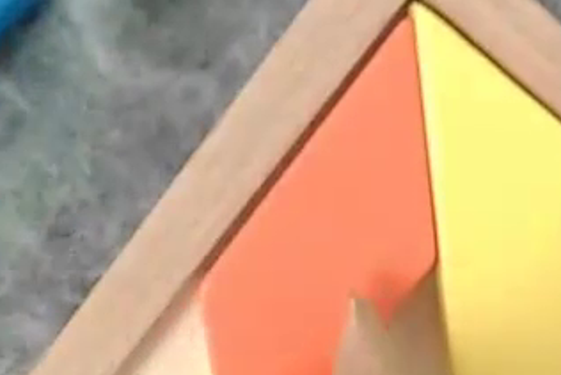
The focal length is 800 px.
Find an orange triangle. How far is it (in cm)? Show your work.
Location: (339, 231)
Endpoints: (272, 190), (407, 294)
Size in pixels = sqrt((407 - 272)**2 + (294 - 190)**2) = 170 px
Real size ~ 2.5 cm
Distance = focal length * real size / size in pixels = 800 * 2.5 / 170 = 11.8 cm
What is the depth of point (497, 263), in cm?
12.3
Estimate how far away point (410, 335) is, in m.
0.123
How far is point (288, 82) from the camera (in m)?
0.115
